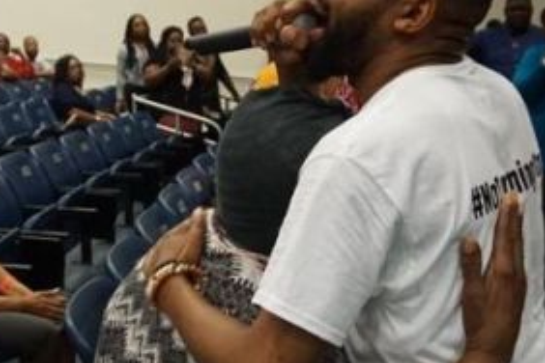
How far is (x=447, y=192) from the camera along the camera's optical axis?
82cm

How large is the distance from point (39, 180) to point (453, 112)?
3.66m

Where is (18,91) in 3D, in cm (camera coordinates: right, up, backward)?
(-244, 86, -814)

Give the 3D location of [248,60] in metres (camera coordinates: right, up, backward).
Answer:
(-0.31, 1.44, -10.50)

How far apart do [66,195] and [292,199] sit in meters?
3.39

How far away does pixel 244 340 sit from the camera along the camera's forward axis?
0.81m

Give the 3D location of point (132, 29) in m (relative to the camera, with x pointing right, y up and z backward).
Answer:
(-1.28, 1.38, -7.86)

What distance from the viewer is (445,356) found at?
2.79ft

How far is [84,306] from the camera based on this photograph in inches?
74.3

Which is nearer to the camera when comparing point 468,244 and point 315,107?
point 468,244

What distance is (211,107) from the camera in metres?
7.40

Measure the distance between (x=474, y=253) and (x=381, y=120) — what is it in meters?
0.15

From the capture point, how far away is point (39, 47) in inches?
412

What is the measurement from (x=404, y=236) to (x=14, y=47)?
1043cm

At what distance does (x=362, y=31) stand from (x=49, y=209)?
3001 mm

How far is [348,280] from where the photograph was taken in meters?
0.78

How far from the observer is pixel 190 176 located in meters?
4.07

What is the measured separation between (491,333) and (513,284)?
1.9 inches

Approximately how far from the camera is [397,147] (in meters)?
0.80
